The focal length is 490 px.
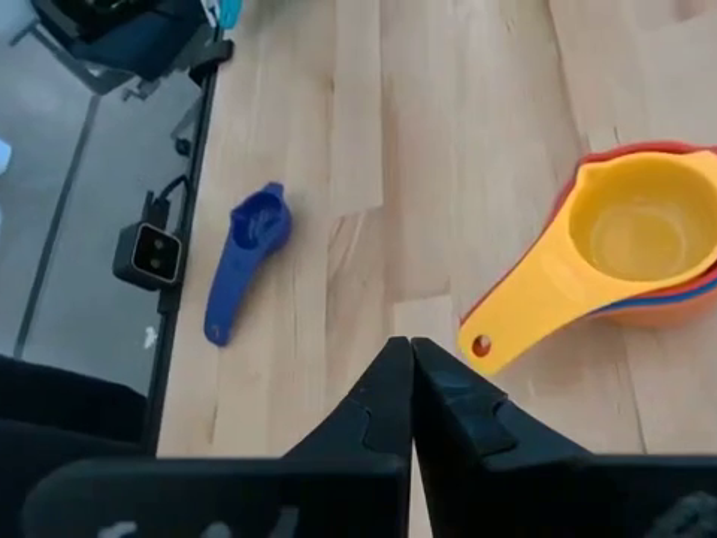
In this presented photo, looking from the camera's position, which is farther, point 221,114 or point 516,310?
point 221,114

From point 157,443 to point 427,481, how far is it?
1.139 feet

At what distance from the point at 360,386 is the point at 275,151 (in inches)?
15.23

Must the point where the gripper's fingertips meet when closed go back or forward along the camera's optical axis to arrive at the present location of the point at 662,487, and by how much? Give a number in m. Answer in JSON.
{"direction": "back", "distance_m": 0.074}

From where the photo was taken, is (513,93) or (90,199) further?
(90,199)

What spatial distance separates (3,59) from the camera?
3431 millimetres

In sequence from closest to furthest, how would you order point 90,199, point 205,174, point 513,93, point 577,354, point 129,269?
point 577,354 → point 513,93 → point 129,269 → point 205,174 → point 90,199

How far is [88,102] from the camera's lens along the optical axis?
2550 mm

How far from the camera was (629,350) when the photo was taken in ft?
0.815

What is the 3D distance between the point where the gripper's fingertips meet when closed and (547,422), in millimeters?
181

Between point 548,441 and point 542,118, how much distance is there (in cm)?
30.6

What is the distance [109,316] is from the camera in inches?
70.83

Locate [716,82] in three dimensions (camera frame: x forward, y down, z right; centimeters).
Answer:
(27.7, -10.9, 21.0)

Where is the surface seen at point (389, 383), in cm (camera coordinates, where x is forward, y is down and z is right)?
(8.0, 1.9, 0.5)

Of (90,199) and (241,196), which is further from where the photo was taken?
(90,199)

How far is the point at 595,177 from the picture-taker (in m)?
0.228

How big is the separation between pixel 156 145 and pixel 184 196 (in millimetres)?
1808

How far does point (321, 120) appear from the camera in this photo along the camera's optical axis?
0.426 metres

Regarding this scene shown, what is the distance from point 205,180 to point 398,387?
0.435m

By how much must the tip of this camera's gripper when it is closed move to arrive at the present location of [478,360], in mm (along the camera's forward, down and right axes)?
(125, 25, 46)

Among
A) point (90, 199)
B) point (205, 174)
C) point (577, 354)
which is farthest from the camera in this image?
point (90, 199)

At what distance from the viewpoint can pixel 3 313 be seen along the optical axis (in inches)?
84.93

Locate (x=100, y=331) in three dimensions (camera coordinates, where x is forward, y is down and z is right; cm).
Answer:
(178.9, 22.9, -95.0)

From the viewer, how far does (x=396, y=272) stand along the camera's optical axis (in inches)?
13.07

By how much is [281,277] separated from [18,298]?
2.285 meters

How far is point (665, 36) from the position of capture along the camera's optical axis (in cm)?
30.3

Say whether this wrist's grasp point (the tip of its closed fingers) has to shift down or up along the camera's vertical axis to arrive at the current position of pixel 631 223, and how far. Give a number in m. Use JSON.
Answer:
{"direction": "up", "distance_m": 0.041}
